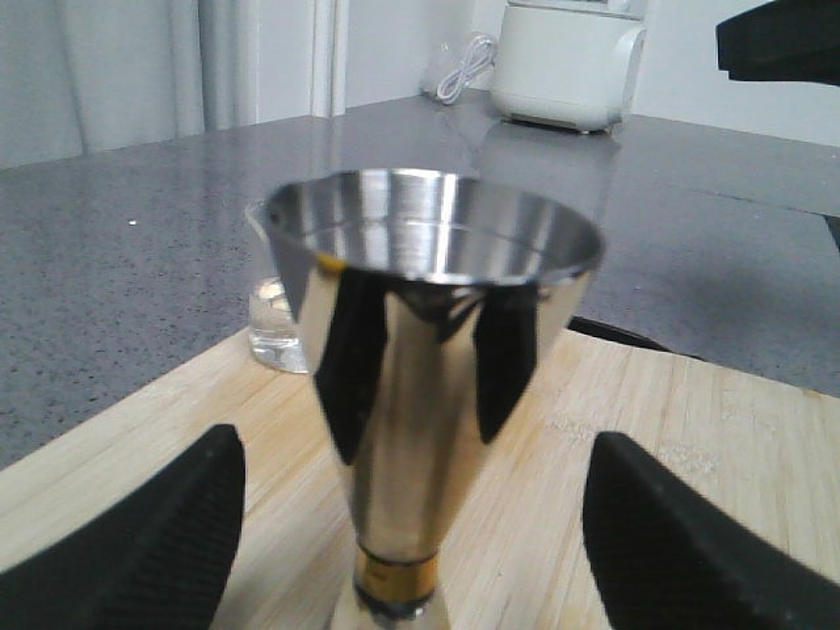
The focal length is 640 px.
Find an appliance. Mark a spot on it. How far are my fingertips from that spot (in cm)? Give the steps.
Where the fingertips would meet: at (418, 472), depth ≈ 11.6 cm
Appliance: at (570, 53), depth ≈ 93.2 cm
Forward = object depth − fingertip depth = 93.2 − 11.6 = 81.6 cm
Right of the fingertips ≈ 21.5 cm
Down from the fingertips ≈ -37.0 cm
Total distance = √(forward² + right² + down²) = √(81.6² + 21.5² + (-37.0)²) = 92.1 cm
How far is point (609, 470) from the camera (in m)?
0.104
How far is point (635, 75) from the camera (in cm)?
101.0
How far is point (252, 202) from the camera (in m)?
0.514
